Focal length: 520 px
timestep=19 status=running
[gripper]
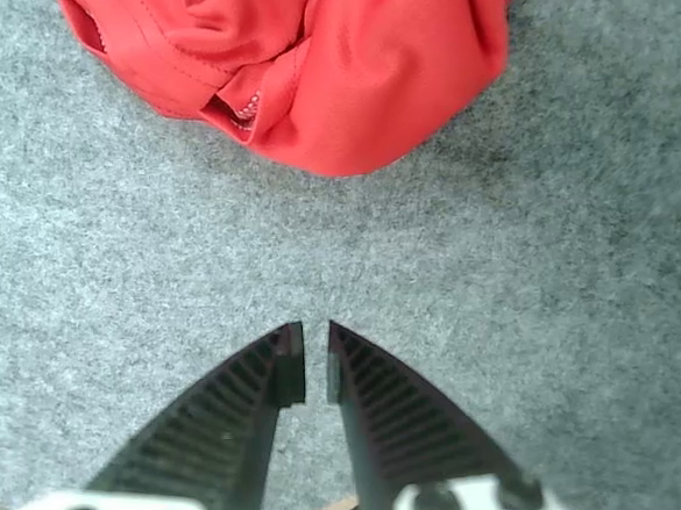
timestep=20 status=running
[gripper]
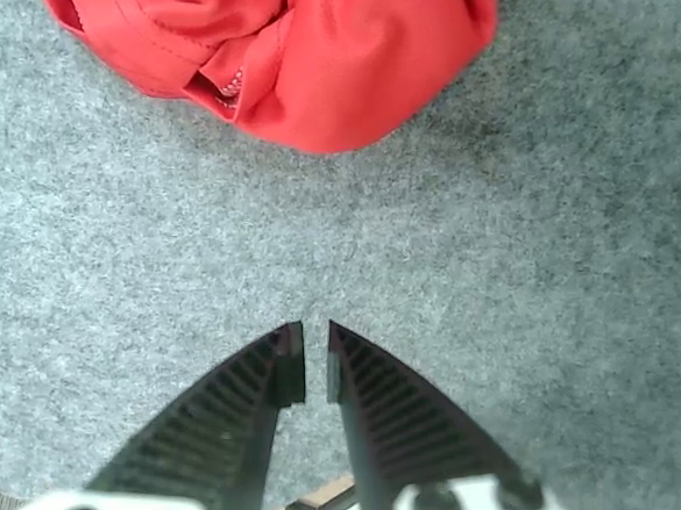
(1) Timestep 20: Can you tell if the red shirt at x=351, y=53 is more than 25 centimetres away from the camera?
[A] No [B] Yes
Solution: A
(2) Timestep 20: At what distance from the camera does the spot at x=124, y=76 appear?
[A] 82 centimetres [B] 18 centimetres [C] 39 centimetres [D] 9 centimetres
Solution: B
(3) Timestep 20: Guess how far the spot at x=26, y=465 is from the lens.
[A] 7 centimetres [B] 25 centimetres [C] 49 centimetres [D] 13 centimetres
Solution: B
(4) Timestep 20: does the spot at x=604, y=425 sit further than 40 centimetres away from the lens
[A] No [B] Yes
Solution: A
